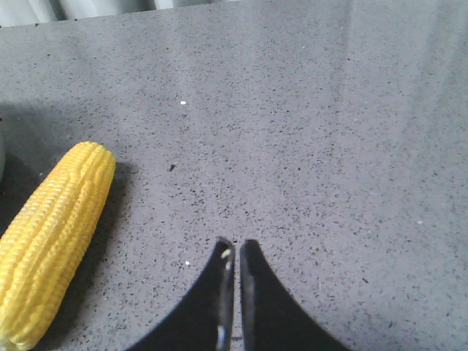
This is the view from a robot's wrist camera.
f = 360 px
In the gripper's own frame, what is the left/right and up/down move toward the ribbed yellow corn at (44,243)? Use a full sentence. In the end effector's frame, pointing the fingers straight at the ribbed yellow corn at (44,243) calls for a shift of 11.8 cm left and 5.1 cm down.
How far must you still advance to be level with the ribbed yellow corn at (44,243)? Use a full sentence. The ribbed yellow corn at (44,243) lies ahead of the gripper tips, along the gripper axis, by 9.5 cm.
